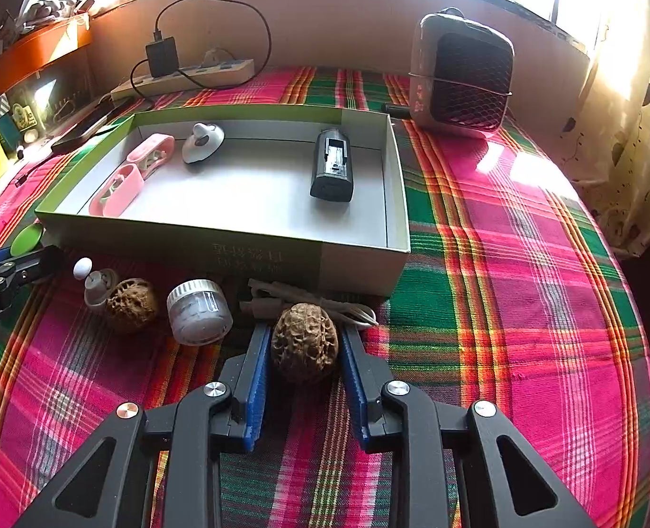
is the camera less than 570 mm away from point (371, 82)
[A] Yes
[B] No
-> A
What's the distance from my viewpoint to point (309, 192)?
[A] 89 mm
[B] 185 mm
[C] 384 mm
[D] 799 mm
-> B
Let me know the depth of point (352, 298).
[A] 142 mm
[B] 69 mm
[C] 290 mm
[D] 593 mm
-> A
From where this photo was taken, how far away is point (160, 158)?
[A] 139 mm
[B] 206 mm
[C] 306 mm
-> B
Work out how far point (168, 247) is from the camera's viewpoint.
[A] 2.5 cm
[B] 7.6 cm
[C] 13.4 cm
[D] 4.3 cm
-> C
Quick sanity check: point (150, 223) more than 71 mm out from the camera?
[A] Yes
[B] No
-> A
